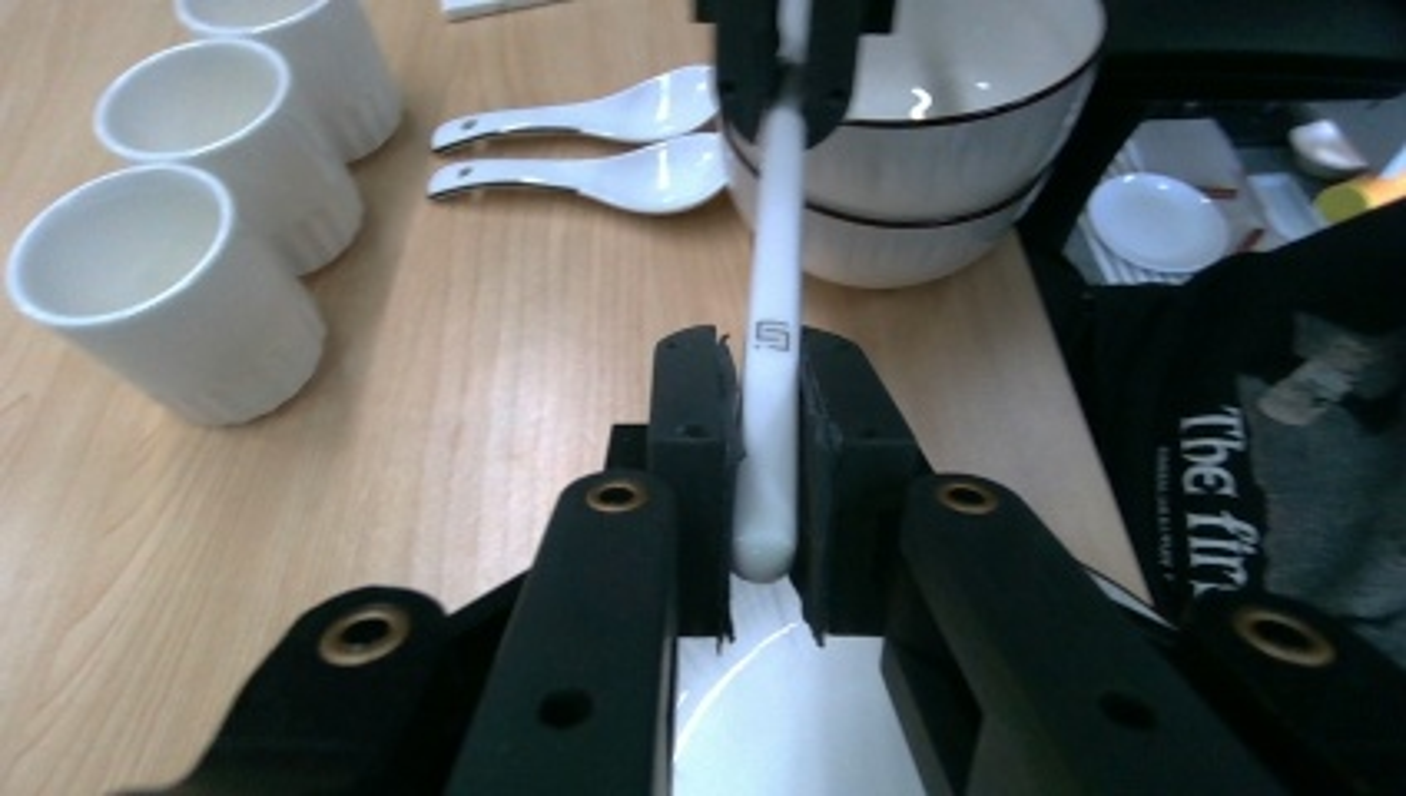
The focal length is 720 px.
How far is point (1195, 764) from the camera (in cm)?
4.5
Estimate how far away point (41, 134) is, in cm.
33.4
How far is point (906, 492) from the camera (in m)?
0.07
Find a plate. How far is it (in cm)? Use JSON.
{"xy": [1158, 223], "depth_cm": 108.9}
